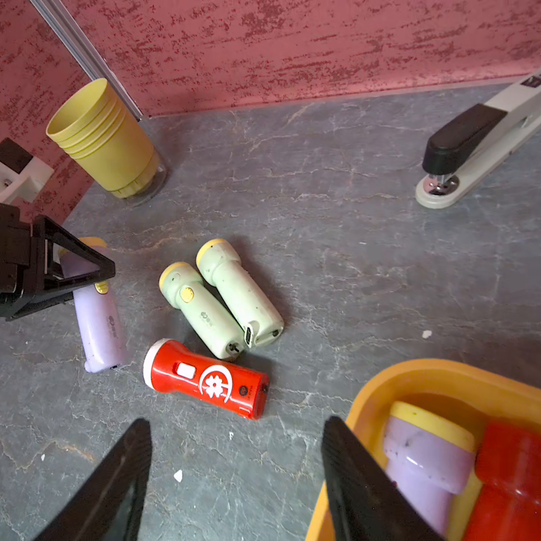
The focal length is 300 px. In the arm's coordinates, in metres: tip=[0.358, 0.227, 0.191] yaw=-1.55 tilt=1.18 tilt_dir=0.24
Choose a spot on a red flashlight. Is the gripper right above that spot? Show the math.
Red flashlight: pixel (223, 384)
Going straight down, the gripper lands at: (345, 484)
Offset right in the picture ≈ -0.081 m
Offset up in the picture ≈ 0.066 m
Picture right, in the arm's axes = (cos(yaw), sin(yaw)) = (cos(-1.55), sin(-1.55)) = (0.021, -1.000)
Picture up, in the arm's axes = (-sin(yaw), cos(yaw)) = (1.000, 0.021)
Move = offset right * picture right + offset up * picture up = -0.081 * (0.021, -1.000) + 0.066 * (1.000, 0.021) = (0.064, 0.082) m
New position = tip + move = (0.358, 0.227) + (0.064, 0.082) = (0.422, 0.309) m
Length of the move = sqrt(0.064^2 + 0.082^2) = 0.104 m
Lined up (within 0.02 m)? 0.104 >= 0.02, so no
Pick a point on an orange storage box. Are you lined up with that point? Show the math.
Orange storage box: pixel (464, 393)
Going straight down, the gripper lands at: (345, 484)
Offset right in the picture ≈ 0.085 m
Offset up in the picture ≈ 0.036 m
Picture right, in the arm's axes = (cos(yaw), sin(yaw)) = (cos(-1.55), sin(-1.55)) = (0.021, -1.000)
Picture up, in the arm's axes = (-sin(yaw), cos(yaw)) = (1.000, 0.021)
Move = offset right * picture right + offset up * picture up = 0.085 * (0.021, -1.000) + 0.036 * (1.000, 0.021) = (0.038, -0.084) m
New position = tip + move = (0.358, 0.227) + (0.038, -0.084) = (0.396, 0.143) m
Length of the move = sqrt(0.038^2 + (-0.084)^2) = 0.092 m
Lined up (within 0.02 m)? 0.092 >= 0.02, so no
